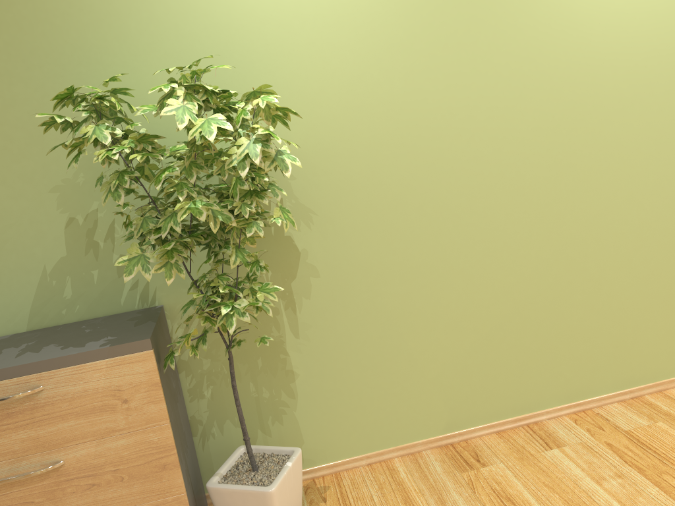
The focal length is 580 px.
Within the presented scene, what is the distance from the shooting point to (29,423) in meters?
2.03

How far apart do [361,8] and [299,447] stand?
1984mm

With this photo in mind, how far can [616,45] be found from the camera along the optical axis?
2708 millimetres

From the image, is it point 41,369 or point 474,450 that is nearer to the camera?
point 41,369

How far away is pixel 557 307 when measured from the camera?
2886mm

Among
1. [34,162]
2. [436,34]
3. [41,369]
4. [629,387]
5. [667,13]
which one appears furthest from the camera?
[629,387]

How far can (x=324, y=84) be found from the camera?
2489 millimetres

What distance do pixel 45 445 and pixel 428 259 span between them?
172 centimetres

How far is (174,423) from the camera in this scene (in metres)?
2.22

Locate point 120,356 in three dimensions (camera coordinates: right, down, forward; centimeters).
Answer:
(-76, 36, 205)

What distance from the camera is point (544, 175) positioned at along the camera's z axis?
9.03 ft

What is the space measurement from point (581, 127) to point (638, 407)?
1434 millimetres

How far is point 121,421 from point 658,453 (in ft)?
7.36

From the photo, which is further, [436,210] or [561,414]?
[561,414]

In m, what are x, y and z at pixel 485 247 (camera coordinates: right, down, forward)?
(0.70, -0.03, 2.76)

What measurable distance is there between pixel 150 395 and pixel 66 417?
292 mm

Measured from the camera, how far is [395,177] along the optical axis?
2.62 m

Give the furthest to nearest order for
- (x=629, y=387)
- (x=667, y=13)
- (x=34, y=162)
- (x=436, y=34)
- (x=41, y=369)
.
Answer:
(x=629, y=387)
(x=667, y=13)
(x=436, y=34)
(x=34, y=162)
(x=41, y=369)

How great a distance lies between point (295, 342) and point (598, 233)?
1562 millimetres

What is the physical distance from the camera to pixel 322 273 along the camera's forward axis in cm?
263

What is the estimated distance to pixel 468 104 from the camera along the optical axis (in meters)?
2.62

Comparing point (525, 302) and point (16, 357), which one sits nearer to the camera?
point (16, 357)

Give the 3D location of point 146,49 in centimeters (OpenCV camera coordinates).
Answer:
(-76, -81, 233)
